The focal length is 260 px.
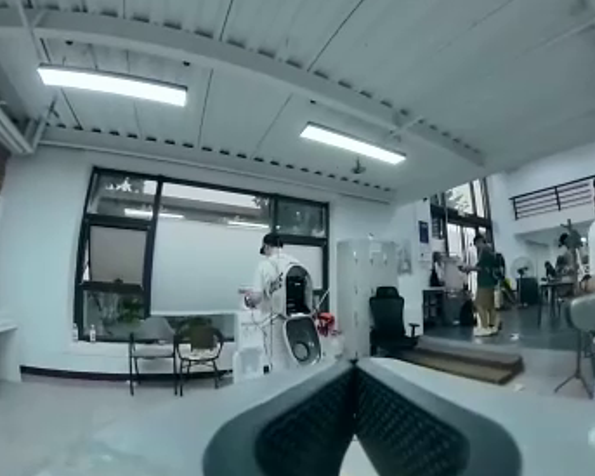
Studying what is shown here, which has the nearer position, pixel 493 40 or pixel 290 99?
pixel 493 40

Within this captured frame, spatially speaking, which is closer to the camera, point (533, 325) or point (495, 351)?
point (495, 351)

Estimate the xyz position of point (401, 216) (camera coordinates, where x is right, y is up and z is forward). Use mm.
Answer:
(1970, 409, 4688)

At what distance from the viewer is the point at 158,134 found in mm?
2940

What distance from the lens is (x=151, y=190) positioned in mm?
3329

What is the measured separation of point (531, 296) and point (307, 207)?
20.310 ft

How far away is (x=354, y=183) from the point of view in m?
4.197

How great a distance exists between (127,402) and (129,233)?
195.5 centimetres

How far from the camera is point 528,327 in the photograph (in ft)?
9.920

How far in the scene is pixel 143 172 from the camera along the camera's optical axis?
327.1cm

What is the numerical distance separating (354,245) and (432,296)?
2.107m

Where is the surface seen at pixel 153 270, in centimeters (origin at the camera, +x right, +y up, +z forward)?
(-185.6, -41.6, 325.6)

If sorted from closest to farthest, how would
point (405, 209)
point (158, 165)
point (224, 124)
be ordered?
point (224, 124) < point (158, 165) < point (405, 209)

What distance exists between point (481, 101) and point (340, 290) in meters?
3.022

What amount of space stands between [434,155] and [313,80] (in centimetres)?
203.4

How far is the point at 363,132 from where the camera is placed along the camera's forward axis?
8.927ft

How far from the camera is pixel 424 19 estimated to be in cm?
126.1

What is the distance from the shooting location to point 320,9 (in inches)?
52.57

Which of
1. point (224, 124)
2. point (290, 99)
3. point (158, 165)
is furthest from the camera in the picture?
point (158, 165)

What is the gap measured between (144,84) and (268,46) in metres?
0.915

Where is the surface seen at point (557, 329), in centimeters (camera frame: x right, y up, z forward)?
(369.2, -141.3, 256.7)

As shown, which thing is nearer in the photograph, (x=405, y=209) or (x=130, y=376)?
(x=130, y=376)

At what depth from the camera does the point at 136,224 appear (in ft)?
10.536
